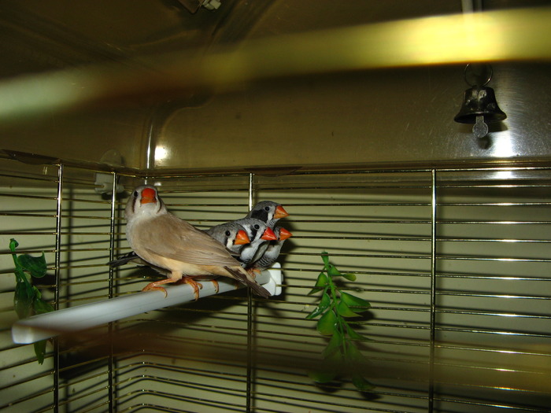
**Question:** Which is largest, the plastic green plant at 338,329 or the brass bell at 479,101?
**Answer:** the plastic green plant

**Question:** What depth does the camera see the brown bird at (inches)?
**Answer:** roughly 14.9 in

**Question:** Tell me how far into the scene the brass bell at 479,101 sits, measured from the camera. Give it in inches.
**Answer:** roughly 14.4 in

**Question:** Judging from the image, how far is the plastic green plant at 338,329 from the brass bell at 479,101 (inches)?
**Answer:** roughly 6.9 in

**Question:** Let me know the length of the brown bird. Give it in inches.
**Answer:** roughly 4.2 in

